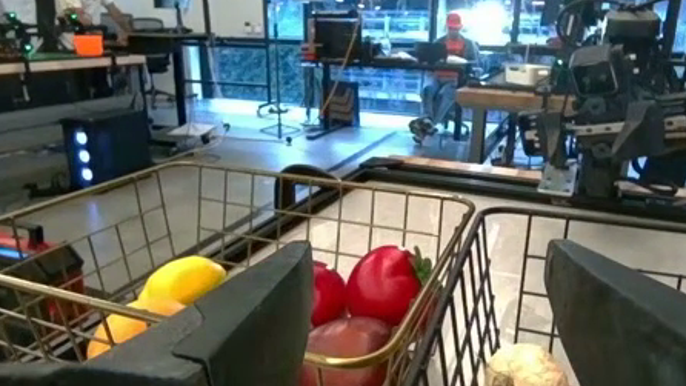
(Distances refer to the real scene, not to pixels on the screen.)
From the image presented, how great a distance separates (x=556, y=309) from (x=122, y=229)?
112.27 inches

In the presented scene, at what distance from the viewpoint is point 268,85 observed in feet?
16.71

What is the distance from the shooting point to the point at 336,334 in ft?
1.04

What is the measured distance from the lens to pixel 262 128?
4.71 meters

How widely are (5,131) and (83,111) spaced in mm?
476

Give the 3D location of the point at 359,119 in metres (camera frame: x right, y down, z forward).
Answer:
(0.168, -0.726, 4.877)

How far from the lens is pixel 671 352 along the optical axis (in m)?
0.06

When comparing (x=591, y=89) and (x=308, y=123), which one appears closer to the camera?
(x=591, y=89)

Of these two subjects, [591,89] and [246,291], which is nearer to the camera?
[246,291]

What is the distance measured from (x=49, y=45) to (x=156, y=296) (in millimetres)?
3797

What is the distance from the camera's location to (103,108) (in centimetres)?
344.1

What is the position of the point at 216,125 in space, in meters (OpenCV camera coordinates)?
(-1.171, -0.635, 4.736)

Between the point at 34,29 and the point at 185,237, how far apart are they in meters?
2.03

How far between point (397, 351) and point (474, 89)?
6.389ft

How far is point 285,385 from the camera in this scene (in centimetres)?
8.6

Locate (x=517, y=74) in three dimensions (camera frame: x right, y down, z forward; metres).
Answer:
(0.793, -0.537, 2.184)

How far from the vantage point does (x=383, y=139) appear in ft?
14.24

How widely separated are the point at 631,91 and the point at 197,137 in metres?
3.90

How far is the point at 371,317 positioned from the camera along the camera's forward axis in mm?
359

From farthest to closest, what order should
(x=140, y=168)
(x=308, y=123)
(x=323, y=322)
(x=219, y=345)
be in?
(x=308, y=123) → (x=140, y=168) → (x=323, y=322) → (x=219, y=345)

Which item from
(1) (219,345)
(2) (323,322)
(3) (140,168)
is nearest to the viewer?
(1) (219,345)

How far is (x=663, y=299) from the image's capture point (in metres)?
0.07

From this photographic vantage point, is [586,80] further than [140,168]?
No
